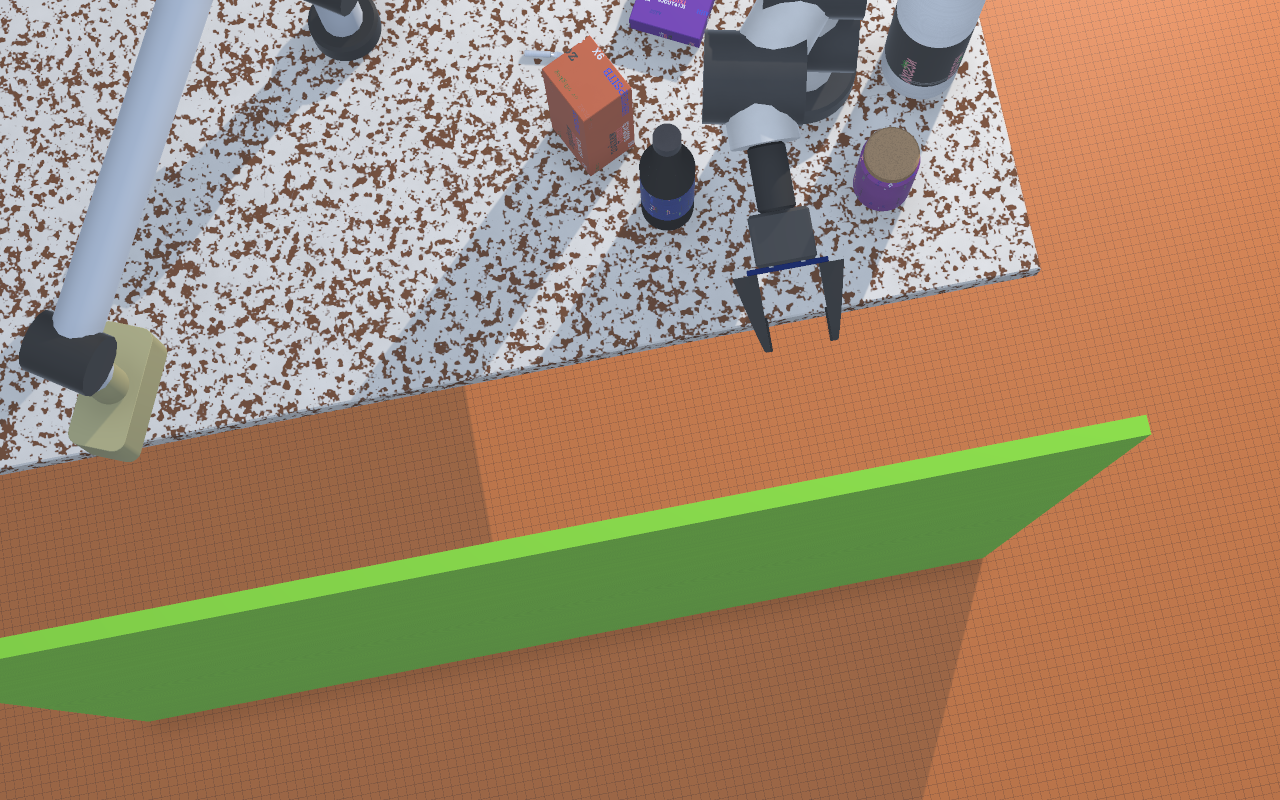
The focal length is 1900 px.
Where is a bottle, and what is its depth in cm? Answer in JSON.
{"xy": [667, 180], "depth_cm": 200.3}
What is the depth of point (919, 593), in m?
2.87
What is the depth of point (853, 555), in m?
2.47
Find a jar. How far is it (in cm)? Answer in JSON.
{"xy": [886, 169], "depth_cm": 204.9}
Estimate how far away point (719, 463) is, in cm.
291.6
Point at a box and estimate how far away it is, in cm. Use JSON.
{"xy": [590, 105], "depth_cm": 199.6}
